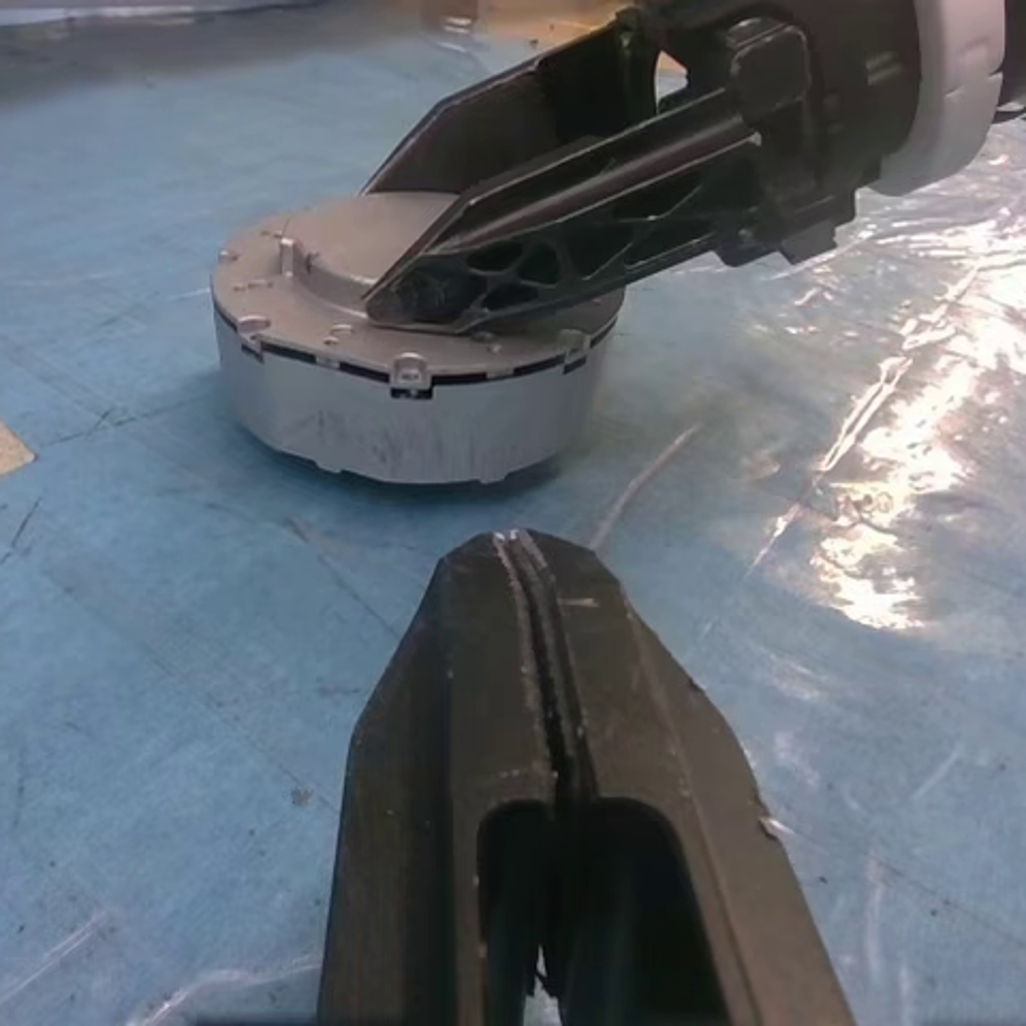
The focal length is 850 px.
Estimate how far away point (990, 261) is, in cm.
33.2
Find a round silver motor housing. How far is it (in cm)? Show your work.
Position in the image: (407, 407)
Opposite edges: (219, 337), (605, 337)
Span in the image = 605 - 219 = 386 px
True span ~ 7.9 cm
Depth = focal length * true span / span in the image = 850 * 7.9 / 386 = 17.4 cm
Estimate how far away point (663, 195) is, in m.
0.140
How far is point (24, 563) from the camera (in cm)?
15.9
